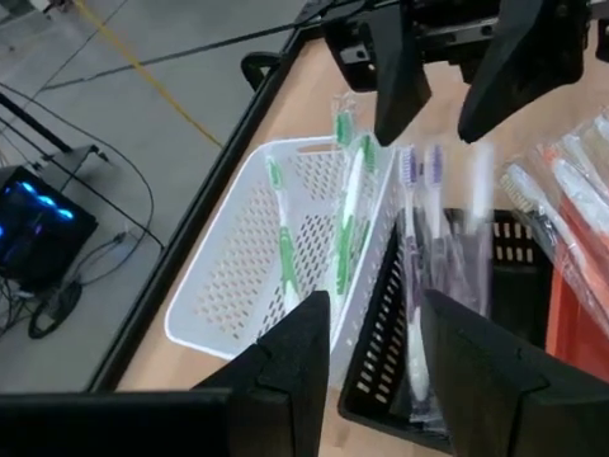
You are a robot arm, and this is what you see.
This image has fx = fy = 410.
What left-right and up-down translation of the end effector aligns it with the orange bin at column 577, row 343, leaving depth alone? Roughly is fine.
Correction is 136 millimeters to the right and 91 millimeters down.
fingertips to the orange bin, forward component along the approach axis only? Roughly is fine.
112 millimeters more.
